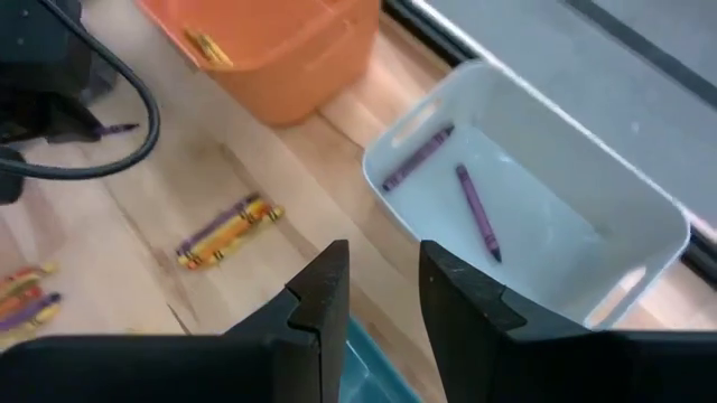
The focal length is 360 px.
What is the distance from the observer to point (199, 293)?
0.328 m

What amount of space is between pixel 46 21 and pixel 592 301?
1.327ft

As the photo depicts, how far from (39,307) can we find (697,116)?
68.20 inches

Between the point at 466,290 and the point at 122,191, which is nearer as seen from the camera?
the point at 466,290

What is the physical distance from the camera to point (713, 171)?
115.4 cm

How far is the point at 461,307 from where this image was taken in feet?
0.248

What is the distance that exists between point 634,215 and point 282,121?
30.7 centimetres

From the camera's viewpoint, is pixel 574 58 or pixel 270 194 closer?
pixel 270 194

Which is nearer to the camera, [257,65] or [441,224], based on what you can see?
[257,65]

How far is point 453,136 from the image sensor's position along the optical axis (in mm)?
349

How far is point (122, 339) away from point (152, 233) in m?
0.360

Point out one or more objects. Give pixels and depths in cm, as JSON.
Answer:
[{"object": "white bin", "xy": [627, 190], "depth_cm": 26.3}]

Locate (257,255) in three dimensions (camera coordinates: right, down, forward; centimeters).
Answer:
(-9.1, 5.0, 33.4)

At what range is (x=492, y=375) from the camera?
6.5 cm

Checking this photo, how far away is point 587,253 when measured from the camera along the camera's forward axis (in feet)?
0.998

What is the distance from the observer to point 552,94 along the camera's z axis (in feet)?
4.202

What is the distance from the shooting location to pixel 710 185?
3.746 feet

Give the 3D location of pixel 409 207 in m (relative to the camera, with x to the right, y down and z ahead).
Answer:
(0.048, 0.006, 0.331)
